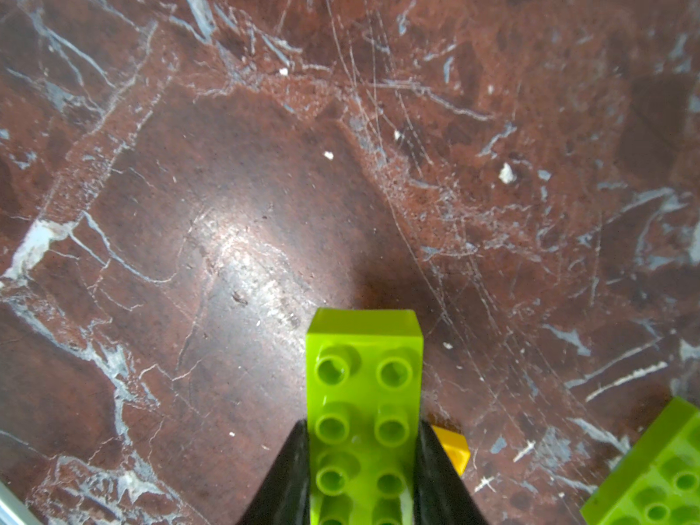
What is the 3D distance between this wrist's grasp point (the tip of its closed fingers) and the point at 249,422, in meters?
0.070

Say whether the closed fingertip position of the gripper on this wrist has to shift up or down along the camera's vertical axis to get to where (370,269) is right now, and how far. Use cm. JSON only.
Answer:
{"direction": "up", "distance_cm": 4.8}

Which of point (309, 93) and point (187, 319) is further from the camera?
point (187, 319)

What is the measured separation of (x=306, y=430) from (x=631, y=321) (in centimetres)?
12.6

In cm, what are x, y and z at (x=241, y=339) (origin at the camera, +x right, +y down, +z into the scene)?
(-4.7, 3.1, 13.1)

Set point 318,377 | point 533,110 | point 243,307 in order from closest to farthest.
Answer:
point 318,377, point 533,110, point 243,307

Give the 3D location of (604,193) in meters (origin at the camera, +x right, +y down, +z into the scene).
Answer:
(0.091, -0.023, 0.101)

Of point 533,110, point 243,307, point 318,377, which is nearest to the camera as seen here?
point 318,377

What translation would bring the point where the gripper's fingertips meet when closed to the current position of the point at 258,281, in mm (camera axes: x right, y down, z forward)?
(-42, -43, 29)

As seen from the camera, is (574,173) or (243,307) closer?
(574,173)

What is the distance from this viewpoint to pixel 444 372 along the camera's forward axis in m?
0.123

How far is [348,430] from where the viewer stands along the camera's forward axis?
7.8cm

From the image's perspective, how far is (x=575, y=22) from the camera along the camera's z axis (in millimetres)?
92

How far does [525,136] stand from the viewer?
0.331 feet

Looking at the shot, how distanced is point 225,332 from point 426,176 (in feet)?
0.339

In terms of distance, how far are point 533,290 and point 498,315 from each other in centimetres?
1.6

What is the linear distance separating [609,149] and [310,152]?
10.5 centimetres

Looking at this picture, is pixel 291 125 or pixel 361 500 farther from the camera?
pixel 291 125

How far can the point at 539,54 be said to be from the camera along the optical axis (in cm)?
9.5

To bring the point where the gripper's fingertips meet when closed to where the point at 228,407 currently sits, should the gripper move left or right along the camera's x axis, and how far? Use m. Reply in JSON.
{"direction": "left", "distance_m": 0.060}

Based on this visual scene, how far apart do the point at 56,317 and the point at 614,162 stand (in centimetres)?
23.6

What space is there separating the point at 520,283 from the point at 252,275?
107 mm

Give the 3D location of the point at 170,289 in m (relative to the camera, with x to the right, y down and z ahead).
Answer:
(-0.077, 0.011, 0.130)

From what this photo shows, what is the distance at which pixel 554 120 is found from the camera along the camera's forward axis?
0.099 m

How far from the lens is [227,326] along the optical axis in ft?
0.427

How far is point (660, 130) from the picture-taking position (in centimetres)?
9.5

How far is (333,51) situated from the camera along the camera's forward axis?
0.103m
